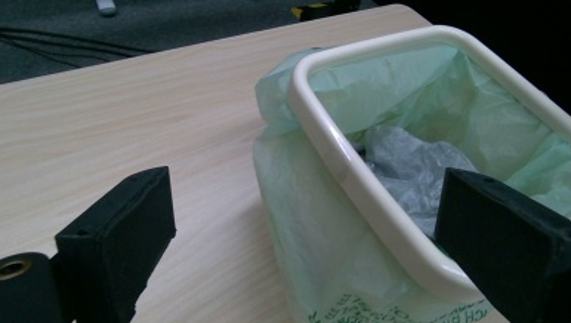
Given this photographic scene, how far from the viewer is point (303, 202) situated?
7.55 inches

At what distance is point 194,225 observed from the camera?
0.276m

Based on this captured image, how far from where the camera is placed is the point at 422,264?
0.453 ft

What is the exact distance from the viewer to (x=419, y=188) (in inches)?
8.18

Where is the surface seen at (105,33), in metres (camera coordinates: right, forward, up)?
(-0.774, 1.361, 0.551)

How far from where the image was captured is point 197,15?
1554 mm

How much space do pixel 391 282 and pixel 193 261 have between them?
0.545 ft

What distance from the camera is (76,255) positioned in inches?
2.29

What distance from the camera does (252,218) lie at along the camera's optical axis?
290mm

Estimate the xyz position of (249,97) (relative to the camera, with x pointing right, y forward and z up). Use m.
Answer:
(-0.043, 0.383, 0.076)

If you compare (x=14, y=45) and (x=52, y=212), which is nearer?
(x=52, y=212)

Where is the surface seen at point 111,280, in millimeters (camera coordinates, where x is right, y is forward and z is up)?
(-34, 61, -23)

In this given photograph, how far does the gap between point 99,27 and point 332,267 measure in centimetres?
159.5

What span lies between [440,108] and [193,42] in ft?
4.510

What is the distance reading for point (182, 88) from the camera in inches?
14.65

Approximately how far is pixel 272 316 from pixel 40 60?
1.429 m

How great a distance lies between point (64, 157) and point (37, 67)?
1198 mm

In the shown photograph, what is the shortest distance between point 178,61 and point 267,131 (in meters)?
0.249

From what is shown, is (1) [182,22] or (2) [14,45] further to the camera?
(1) [182,22]

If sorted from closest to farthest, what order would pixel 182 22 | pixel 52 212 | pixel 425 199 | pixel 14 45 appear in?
pixel 425 199 < pixel 52 212 < pixel 14 45 < pixel 182 22

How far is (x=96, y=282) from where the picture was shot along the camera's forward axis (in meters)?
0.060

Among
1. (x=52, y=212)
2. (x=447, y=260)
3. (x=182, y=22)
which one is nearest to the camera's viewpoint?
(x=447, y=260)

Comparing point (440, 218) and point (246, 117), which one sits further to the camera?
point (246, 117)
